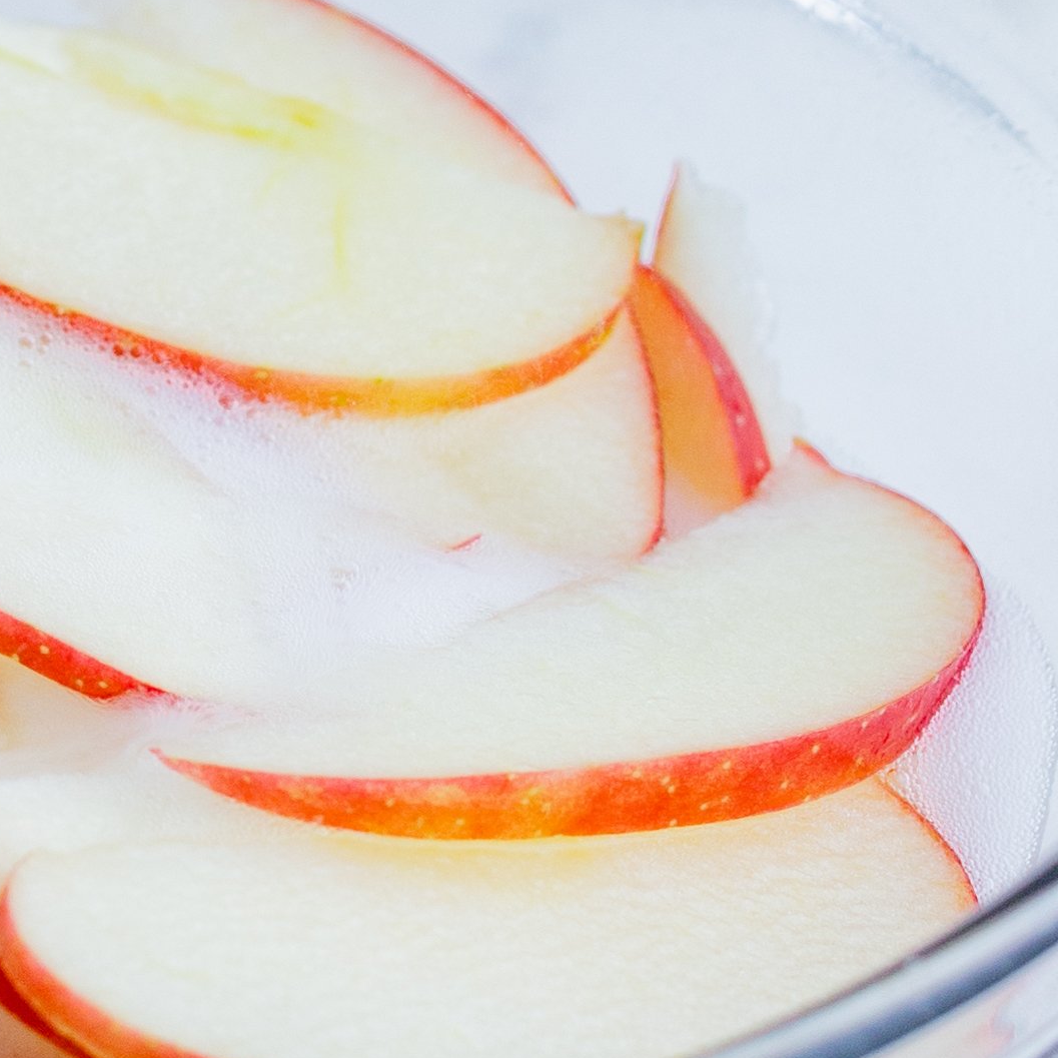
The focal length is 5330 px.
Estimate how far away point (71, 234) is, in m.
0.451
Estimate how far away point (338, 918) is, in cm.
37.9
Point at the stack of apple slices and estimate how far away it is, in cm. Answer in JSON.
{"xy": [3, 774], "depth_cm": 40.0}
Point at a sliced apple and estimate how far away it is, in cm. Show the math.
Location: (450, 951)
Endpoints: (10, 971), (963, 912)
Apparent size = sqrt((963 - 10)**2 + (971 - 912)**2) = 955 px
Physical size ~ 6.8 cm
Depth = focal length * physical size / apparent size = 5330 * 6.8 / 955 = 38.0 cm
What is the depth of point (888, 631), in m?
0.411
